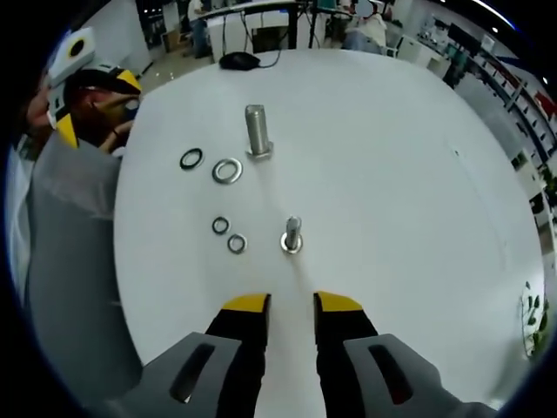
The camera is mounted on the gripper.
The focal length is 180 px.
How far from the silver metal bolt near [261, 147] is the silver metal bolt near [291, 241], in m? That's roughly 0.107 metres.
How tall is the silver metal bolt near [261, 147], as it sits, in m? I'd say 0.067 metres.
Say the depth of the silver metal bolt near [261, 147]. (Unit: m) I'd estimate 0.190 metres.
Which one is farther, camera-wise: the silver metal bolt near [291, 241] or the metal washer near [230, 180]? The metal washer is farther.
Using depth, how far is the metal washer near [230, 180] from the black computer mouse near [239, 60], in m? About 0.333 metres apart.
